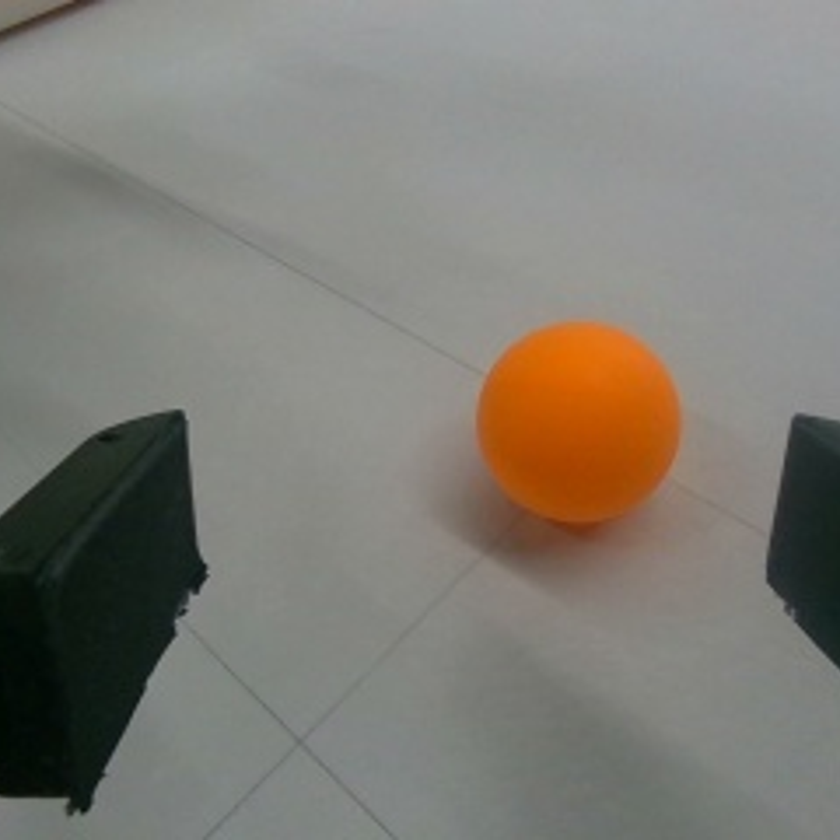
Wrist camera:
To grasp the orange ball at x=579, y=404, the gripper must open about 3.8 cm.
